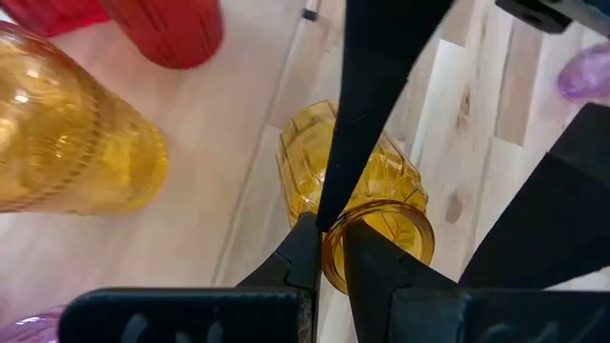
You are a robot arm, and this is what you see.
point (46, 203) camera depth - 0.123 meters
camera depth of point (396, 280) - 0.062 meters
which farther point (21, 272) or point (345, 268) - point (21, 272)
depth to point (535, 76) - 0.345 meters
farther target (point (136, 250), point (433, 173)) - point (433, 173)
